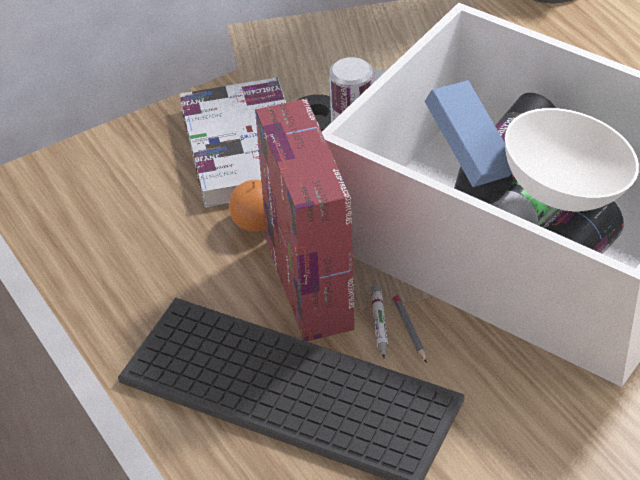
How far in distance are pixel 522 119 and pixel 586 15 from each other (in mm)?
461

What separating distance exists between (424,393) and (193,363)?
25.7cm

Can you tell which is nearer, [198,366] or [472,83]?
[198,366]

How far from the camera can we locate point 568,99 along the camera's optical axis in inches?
70.11

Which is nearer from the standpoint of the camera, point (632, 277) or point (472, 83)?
point (632, 277)

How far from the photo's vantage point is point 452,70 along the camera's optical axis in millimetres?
1847

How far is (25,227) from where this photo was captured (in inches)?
70.78

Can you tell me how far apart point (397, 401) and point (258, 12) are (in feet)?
2.735

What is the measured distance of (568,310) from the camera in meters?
1.563

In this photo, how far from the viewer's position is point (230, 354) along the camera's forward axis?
161.9 cm

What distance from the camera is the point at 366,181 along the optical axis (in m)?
1.637

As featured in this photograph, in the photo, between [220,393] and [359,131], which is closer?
[220,393]

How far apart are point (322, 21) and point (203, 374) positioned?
67.2 cm

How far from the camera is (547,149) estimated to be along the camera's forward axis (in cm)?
169.1

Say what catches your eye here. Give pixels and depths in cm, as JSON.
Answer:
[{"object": "book", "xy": [226, 134], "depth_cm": 186.4}, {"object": "box", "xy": [306, 219], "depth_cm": 151.5}]

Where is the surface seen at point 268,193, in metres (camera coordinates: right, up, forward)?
(-0.059, 0.053, 1.658)

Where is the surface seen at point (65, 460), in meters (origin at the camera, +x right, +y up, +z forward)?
(-0.218, -0.189, 1.252)

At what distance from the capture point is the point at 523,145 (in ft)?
5.496
